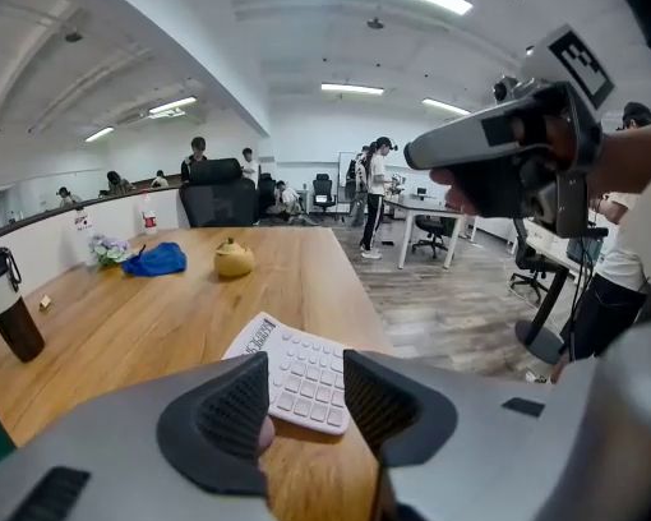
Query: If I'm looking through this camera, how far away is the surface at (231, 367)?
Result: 0.3 feet
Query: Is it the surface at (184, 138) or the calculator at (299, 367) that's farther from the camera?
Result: The surface at (184, 138)
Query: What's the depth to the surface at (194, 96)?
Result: 8.3 feet
